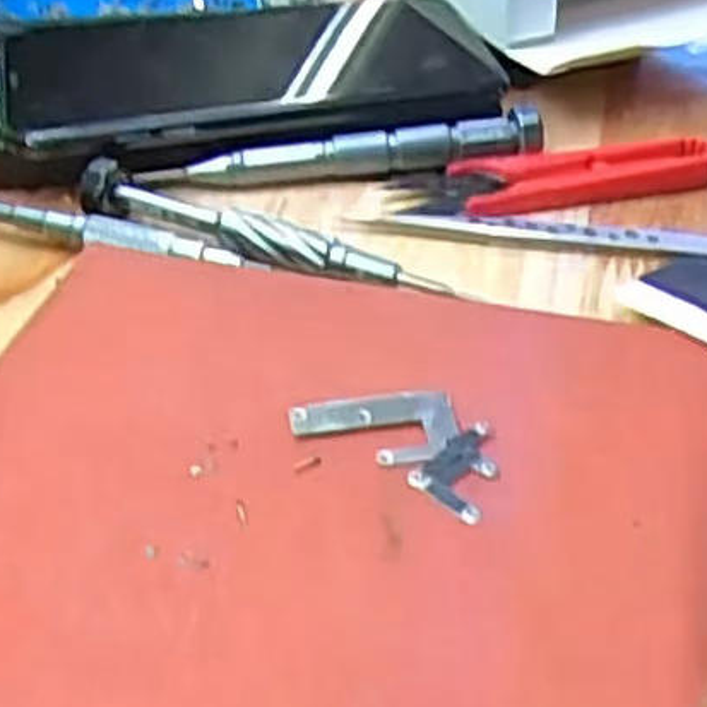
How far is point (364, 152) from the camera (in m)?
0.33
